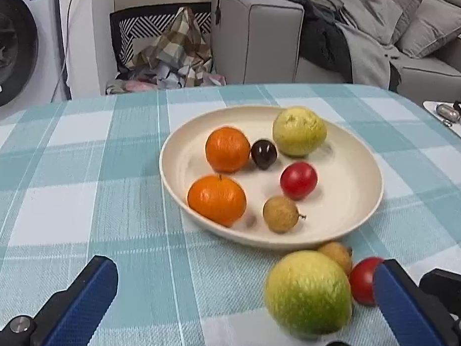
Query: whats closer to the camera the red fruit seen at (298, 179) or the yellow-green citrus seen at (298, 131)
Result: the red fruit
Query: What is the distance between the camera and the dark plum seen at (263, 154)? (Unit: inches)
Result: The camera is 13.3 inches from the dark plum seen at (263, 154).
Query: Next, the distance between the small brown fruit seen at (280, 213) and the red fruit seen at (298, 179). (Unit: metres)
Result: 0.045 metres
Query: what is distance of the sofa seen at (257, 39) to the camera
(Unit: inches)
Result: 42.4 inches or so.
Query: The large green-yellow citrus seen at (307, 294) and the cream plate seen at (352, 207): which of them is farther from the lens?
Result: I think the cream plate.
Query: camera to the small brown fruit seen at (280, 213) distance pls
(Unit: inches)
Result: The depth is 10.5 inches.
